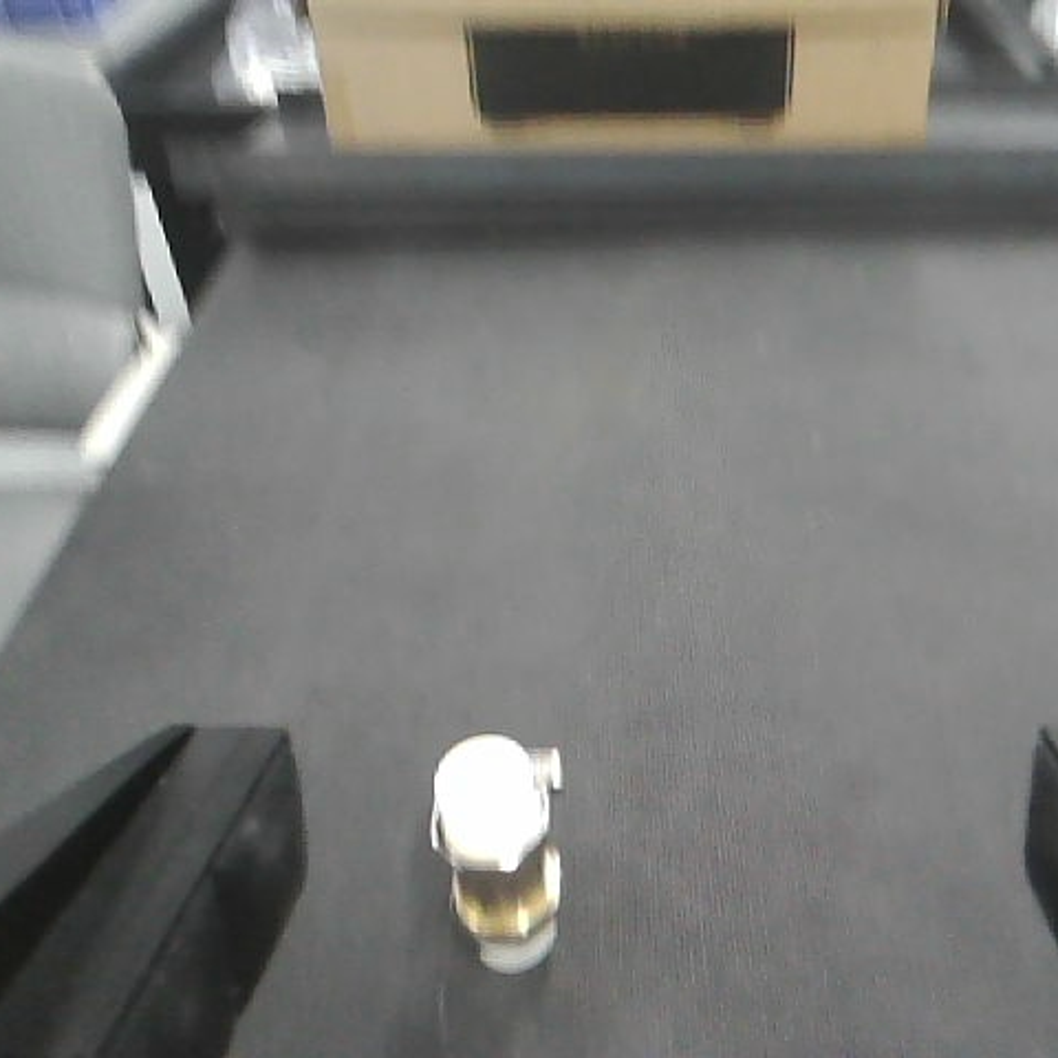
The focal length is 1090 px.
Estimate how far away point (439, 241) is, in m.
0.90
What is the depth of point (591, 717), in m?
0.51
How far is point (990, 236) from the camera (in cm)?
91.5
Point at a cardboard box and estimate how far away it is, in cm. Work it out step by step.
Pixel: (422, 76)
Opposite edges: (322, 74), (929, 74)
Size in the image = 929 − 322 = 607 px
Actual size ≈ 47.5 cm
Distance from the camera = focal length × actual size / size in the image = 1090 × 47.5 / 607 = 85.3 cm
